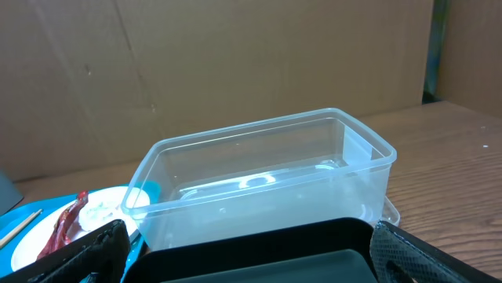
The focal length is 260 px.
For the tool tip to get to the pale round plate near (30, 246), move it 12.7 in left, 8.8 in down and 7.8 in forward.
